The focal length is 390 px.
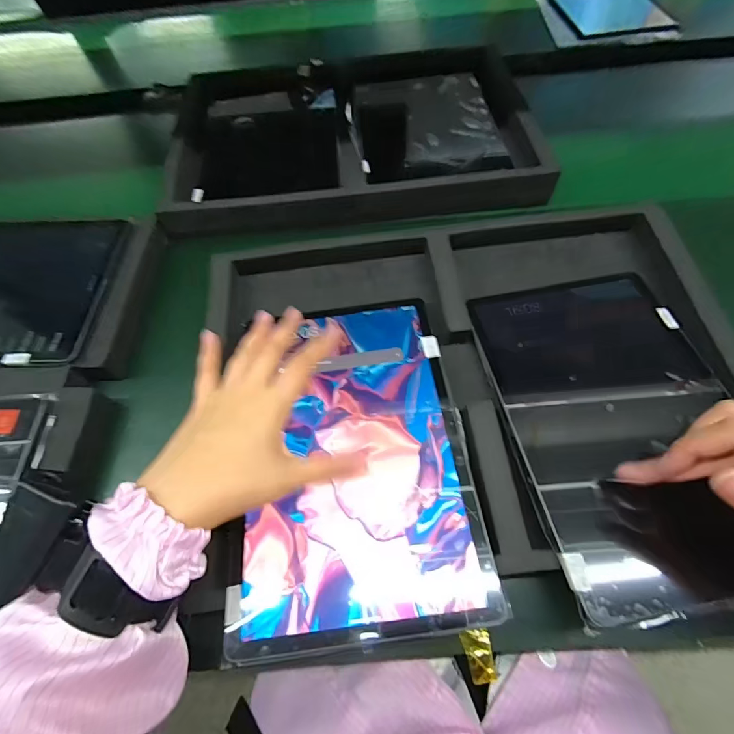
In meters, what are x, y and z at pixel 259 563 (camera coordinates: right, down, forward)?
(-0.069, 0.126, 0.253)

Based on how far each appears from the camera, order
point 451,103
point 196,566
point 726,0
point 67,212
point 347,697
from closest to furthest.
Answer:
1. point 196,566
2. point 347,697
3. point 451,103
4. point 67,212
5. point 726,0

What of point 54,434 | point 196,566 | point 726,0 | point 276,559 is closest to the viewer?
point 196,566

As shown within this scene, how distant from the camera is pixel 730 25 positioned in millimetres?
1111

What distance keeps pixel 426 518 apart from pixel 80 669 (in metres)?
0.192

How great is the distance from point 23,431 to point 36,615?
177mm

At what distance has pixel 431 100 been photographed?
20.26 inches

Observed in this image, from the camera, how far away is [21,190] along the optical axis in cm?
58.7

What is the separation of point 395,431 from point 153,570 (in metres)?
0.171

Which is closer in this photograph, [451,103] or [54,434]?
[54,434]

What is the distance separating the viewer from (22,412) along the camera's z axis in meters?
0.312

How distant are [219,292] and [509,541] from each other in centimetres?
30.9

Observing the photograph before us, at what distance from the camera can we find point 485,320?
1.132 feet

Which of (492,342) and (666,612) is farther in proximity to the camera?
(492,342)

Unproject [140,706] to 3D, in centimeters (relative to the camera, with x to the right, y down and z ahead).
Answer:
(-11.5, 17.2, 20.0)

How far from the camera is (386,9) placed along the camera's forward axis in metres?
1.120

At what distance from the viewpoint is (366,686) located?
34.7 centimetres

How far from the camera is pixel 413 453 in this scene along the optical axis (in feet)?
0.937

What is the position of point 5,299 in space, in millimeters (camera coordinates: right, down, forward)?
(-499, -94, 544)

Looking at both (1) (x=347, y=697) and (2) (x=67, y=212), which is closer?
(1) (x=347, y=697)

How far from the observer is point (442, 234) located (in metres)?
0.373

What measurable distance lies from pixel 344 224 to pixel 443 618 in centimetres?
35.6

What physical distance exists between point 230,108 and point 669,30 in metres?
0.666
